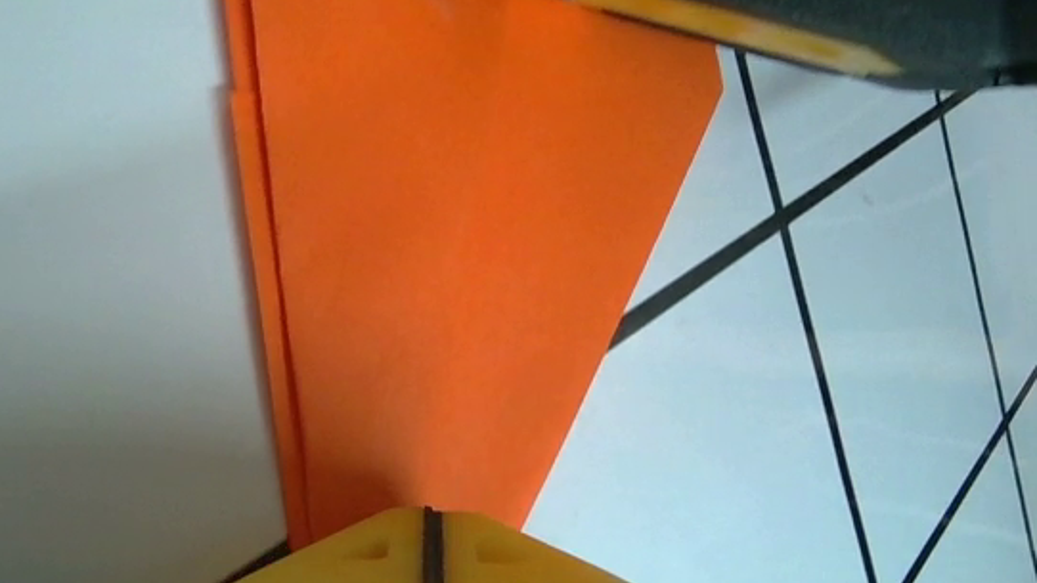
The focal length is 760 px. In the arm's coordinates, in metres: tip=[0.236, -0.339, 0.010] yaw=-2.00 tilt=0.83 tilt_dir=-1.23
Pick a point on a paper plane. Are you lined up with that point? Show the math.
Paper plane: pixel (444, 197)
Where the gripper would land, going straight down: (409, 544)
Offset right in the image ≈ 0.005 m
Offset up in the image ≈ 0.046 m
Image right, in the arm's axes = (cos(yaw), sin(yaw)) = (cos(-2.00), sin(-2.00)) = (-0.416, -0.909)
Image up, in the arm's axes = (-sin(yaw), cos(yaw)) = (0.909, -0.416)
Move = offset right · image right + offset up · image up = 0.005 · (-0.416, -0.909) + 0.046 · (0.909, -0.416) = (0.040, -0.024) m
New position = tip + move = (0.236, -0.339) + (0.040, -0.024) = (0.276, -0.363) m
Distance to move = √(0.040² + (-0.024)²) = 0.047 m
Lined up (within 0.02 m)? 0.047 ≥ 0.02, so no
